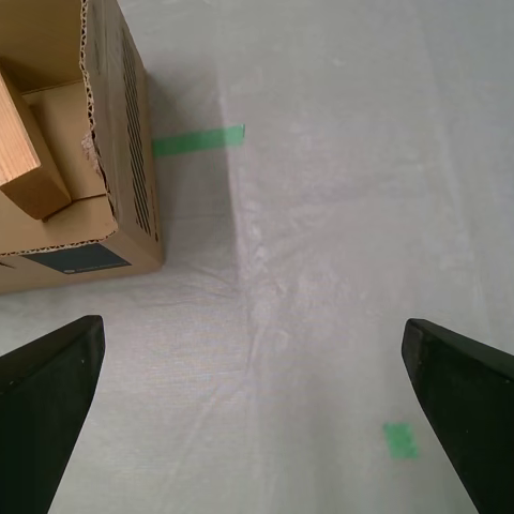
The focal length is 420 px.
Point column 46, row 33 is 7.0 cm above the table.
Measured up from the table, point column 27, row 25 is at 8.1 cm.
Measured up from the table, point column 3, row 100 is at 6.6 cm.
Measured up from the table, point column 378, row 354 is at 0.0 cm.
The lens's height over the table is 33.7 cm.
